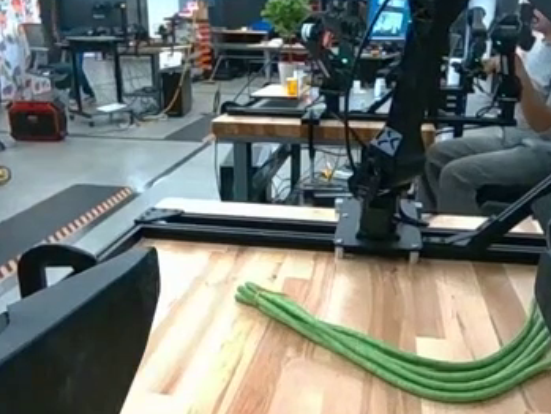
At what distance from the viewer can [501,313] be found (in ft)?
1.904

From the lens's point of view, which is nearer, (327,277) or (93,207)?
(327,277)

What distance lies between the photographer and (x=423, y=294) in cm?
62.4

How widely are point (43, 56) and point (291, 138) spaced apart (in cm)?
440.1

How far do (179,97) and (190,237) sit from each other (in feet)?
16.294

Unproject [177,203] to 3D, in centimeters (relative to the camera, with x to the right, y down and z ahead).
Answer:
(-16.8, -0.8, 90.7)

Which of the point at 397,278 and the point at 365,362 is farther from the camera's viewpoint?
the point at 397,278

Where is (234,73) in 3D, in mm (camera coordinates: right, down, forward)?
(-425, -1413, 5403)

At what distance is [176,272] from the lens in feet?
2.282

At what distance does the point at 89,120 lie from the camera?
5.529 m

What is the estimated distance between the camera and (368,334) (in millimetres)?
553

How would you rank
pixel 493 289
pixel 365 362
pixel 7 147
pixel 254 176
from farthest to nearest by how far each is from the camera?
pixel 7 147 > pixel 254 176 > pixel 493 289 > pixel 365 362

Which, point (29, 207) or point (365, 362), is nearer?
point (365, 362)

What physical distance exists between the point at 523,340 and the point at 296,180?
2.205m

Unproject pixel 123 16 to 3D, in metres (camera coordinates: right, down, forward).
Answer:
(-1.495, -1.889, 5.101)

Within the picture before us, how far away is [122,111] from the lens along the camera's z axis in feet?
17.995

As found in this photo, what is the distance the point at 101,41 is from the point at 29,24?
2.237 ft

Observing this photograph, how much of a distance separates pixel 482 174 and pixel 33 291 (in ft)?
5.016

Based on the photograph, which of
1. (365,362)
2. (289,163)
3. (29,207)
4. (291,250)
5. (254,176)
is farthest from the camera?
(29,207)

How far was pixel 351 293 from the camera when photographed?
633 millimetres

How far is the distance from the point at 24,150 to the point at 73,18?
1419mm

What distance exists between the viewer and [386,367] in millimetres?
486

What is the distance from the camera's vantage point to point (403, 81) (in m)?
0.656
